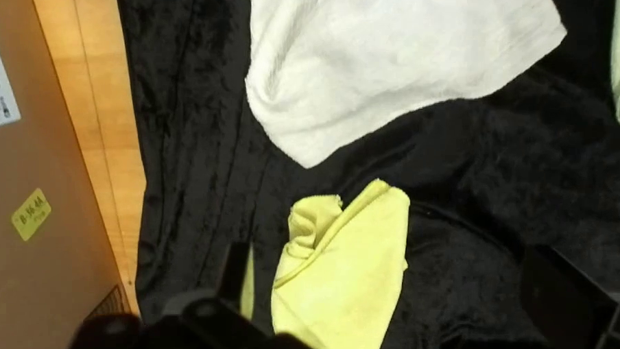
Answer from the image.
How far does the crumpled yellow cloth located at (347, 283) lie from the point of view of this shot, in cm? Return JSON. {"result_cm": 47.1}
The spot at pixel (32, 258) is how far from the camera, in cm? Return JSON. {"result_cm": 41.1}
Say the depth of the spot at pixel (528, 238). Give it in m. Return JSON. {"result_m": 0.496}
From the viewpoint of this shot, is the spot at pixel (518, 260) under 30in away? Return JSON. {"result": true}
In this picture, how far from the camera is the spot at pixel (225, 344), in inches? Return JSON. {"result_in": 4.0}
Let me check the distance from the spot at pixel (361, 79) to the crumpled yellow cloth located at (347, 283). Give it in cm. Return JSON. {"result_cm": 18.8}
